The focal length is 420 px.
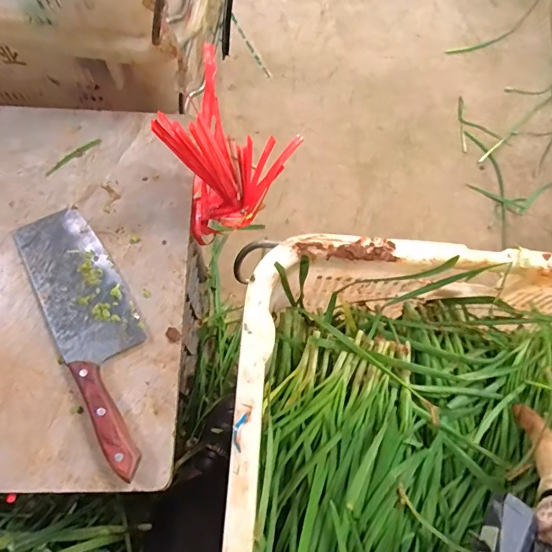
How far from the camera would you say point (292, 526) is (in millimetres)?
440

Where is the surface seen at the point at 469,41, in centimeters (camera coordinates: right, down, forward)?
(46.7, -56.8, 100.8)

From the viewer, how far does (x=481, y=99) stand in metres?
0.944

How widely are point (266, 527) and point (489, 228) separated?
0.703m

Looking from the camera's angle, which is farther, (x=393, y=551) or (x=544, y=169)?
(x=544, y=169)

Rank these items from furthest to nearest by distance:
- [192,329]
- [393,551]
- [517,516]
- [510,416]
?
1. [192,329]
2. [510,416]
3. [393,551]
4. [517,516]

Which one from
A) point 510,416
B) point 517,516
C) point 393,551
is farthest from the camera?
point 510,416

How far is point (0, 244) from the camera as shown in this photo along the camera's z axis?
1.450 ft

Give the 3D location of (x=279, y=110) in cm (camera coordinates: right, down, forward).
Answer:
(0.9, -36.2, 91.3)

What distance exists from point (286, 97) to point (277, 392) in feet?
2.311

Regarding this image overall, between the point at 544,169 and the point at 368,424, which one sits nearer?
the point at 368,424

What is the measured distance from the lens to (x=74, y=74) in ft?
1.801

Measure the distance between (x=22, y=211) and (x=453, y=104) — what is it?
88.9 cm

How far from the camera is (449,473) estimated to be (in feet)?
1.524

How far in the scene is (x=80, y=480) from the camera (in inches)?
14.85

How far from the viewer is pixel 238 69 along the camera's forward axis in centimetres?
93.9

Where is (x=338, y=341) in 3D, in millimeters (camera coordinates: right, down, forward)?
(68, 72, 456)

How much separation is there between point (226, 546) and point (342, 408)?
179 mm

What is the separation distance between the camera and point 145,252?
45.7cm

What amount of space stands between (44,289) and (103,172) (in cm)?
15.2

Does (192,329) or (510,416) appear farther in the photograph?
(192,329)

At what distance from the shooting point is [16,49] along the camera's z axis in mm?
523

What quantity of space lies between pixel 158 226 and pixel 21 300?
0.157 meters
